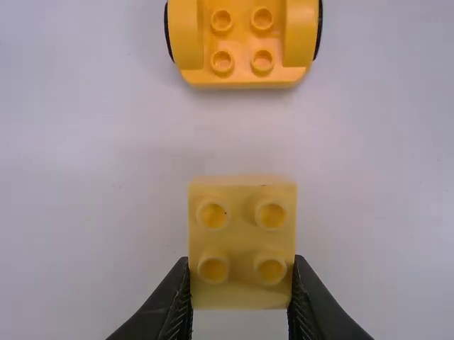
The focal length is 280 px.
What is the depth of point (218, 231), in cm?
7.9
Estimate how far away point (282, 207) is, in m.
0.08
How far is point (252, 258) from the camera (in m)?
0.08
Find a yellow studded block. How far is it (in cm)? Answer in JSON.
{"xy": [242, 215], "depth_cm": 7.8}
